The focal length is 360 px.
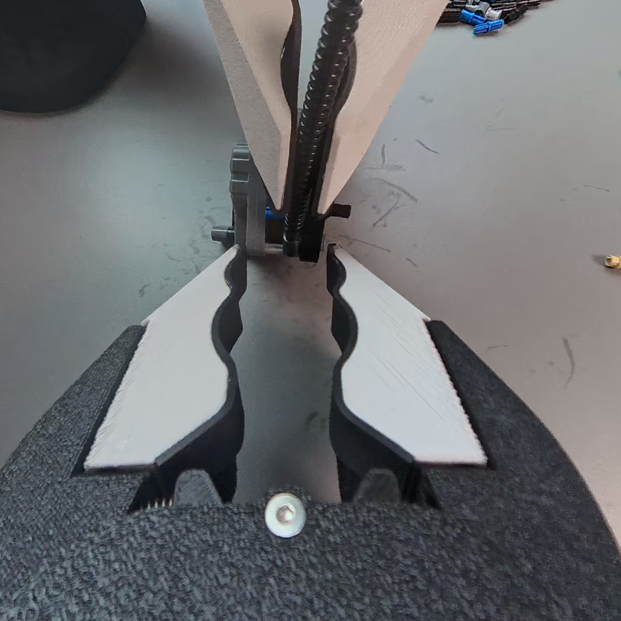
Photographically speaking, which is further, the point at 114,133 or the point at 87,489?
the point at 114,133

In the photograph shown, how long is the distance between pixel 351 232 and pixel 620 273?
124 millimetres

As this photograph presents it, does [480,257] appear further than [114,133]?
No

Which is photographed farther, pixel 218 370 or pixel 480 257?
pixel 480 257

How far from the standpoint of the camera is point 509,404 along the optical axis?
77 millimetres

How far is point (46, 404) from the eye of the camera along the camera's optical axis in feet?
0.53

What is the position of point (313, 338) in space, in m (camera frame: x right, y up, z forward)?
(0.001, -0.012, 0.168)

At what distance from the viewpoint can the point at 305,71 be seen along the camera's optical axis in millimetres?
218

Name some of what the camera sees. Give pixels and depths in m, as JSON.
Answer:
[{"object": "grey table", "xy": [47, 227], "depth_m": 0.188}, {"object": "black cap", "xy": [10, 42], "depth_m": 0.206}, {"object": "black ribbed hose", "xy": [324, 89], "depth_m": 0.084}]

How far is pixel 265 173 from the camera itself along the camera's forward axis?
10.4 cm

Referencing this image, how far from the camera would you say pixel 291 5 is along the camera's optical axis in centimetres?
8.2

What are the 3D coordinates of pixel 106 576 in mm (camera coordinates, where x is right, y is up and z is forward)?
(-26, -34, 47)

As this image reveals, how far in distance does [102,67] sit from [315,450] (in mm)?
262

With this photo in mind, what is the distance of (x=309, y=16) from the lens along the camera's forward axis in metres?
0.23

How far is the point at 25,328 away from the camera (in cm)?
17.1

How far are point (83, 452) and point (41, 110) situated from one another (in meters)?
0.25

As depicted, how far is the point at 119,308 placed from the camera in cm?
17.4

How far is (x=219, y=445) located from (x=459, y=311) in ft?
0.44
